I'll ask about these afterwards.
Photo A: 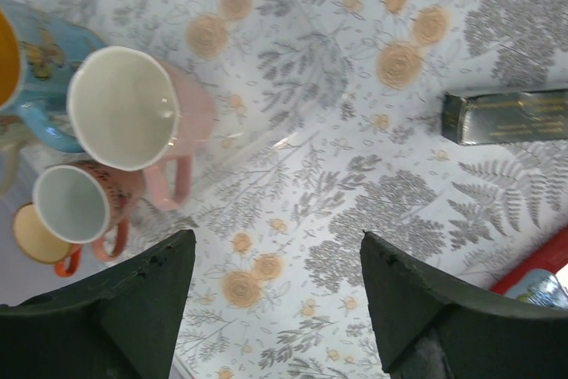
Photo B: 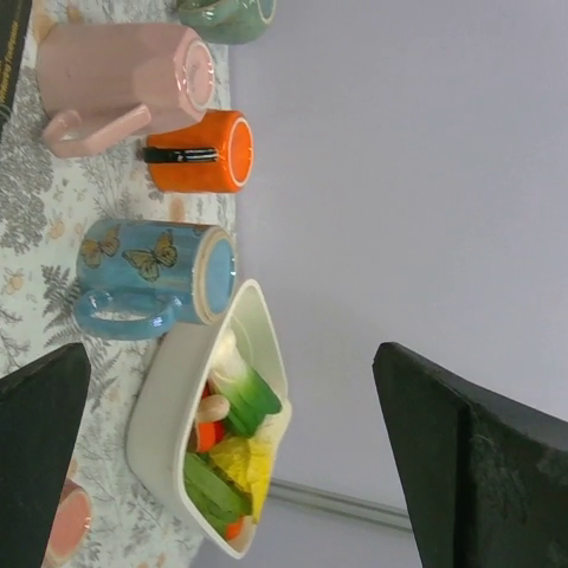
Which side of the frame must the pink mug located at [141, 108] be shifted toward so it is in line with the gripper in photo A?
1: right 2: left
1
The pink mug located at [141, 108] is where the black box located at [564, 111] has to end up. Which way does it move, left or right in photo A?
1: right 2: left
2
